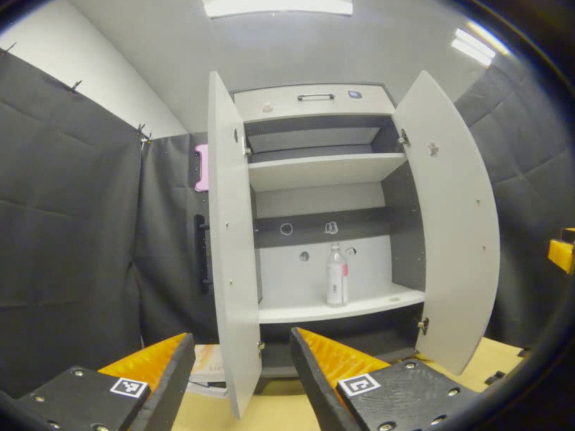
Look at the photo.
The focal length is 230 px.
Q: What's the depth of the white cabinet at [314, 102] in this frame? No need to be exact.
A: 64 cm
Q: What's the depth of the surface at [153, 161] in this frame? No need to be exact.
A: 116 cm
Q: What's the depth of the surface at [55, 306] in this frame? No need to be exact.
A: 44 cm
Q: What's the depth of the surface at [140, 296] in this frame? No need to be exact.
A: 94 cm
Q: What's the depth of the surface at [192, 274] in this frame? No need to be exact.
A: 99 cm
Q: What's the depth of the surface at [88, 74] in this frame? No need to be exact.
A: 87 cm
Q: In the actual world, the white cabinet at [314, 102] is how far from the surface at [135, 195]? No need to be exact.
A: 109 cm
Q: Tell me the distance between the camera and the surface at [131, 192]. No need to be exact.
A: 104 cm
